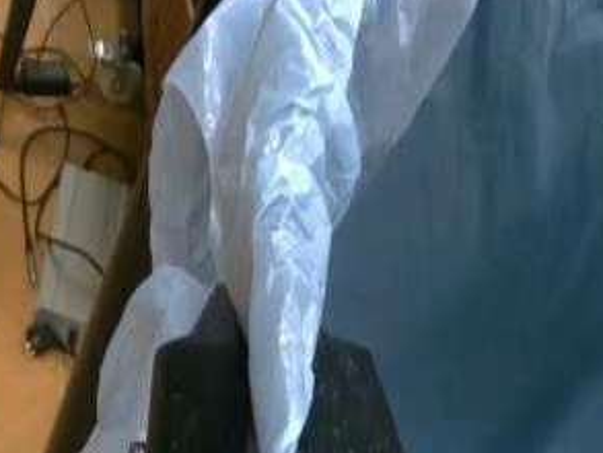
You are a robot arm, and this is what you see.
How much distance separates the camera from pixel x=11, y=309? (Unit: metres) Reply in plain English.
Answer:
The distance from the camera to pixel x=11, y=309 is 0.955 metres.
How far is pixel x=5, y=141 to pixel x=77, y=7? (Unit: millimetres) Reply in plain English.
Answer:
The segment joining pixel x=5, y=141 and pixel x=77, y=7 has a length of 369 millimetres.
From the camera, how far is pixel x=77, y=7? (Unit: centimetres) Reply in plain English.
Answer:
Pixel x=77, y=7 lies at roughly 141.5 centimetres from the camera.
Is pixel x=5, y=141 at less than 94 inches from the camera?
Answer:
Yes.
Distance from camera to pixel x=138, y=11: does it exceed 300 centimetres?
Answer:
No.
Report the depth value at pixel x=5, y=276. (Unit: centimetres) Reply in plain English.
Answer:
The camera sees pixel x=5, y=276 at a depth of 98.2 centimetres.
